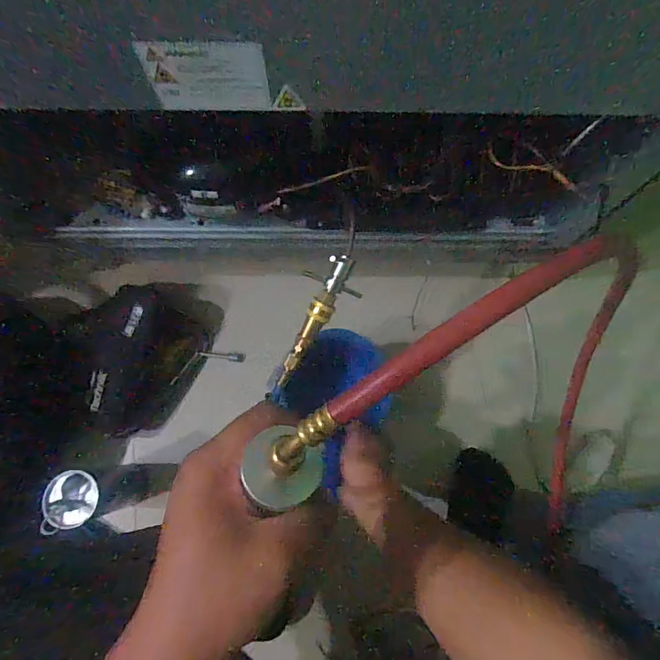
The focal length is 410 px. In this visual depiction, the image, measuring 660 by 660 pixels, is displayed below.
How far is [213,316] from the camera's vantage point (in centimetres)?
70.0

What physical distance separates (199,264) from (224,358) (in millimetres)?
169

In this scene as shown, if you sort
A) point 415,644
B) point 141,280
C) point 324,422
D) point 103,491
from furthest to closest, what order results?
1. point 141,280
2. point 103,491
3. point 415,644
4. point 324,422

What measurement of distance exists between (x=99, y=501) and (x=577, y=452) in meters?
0.703

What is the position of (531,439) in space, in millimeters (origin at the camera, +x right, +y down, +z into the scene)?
(320, 174, 645)

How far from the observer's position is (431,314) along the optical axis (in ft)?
2.339

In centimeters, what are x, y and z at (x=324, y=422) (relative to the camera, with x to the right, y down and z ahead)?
(-0.2, 3.6, 15.8)

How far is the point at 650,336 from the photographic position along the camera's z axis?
70.9 centimetres

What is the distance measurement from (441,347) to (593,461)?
2.123ft

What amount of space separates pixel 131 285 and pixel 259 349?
0.765 ft

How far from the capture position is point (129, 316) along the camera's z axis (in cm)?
62.3

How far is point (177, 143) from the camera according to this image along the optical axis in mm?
529

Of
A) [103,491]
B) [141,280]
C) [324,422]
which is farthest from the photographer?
[141,280]

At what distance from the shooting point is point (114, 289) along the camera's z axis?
1.968 feet

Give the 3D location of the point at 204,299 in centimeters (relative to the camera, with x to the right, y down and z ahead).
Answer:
(-21.2, -5.1, 68.4)

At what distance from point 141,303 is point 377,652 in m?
0.538

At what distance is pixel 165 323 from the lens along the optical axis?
2.168 ft

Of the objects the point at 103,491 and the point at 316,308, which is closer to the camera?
the point at 316,308

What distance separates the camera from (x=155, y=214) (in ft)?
1.899

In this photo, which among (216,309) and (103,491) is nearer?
(103,491)

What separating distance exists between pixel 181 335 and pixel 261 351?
138mm

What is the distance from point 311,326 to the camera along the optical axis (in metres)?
0.425
